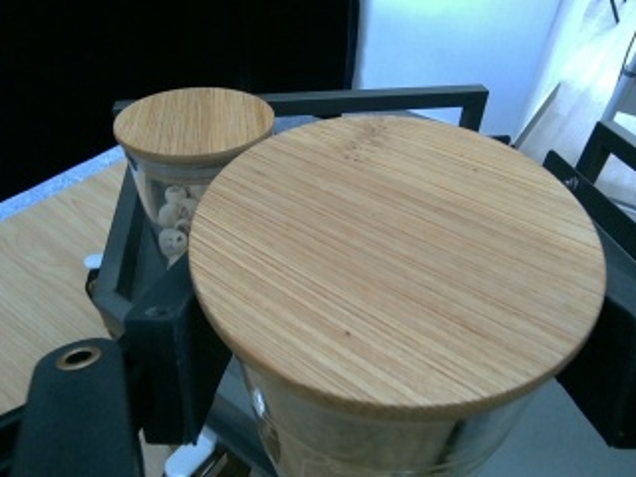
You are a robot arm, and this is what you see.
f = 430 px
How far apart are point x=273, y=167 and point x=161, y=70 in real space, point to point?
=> 133.9 centimeters.
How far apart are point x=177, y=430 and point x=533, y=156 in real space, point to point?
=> 188.1 centimeters.
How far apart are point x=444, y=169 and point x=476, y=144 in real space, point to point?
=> 1.1 centimeters.
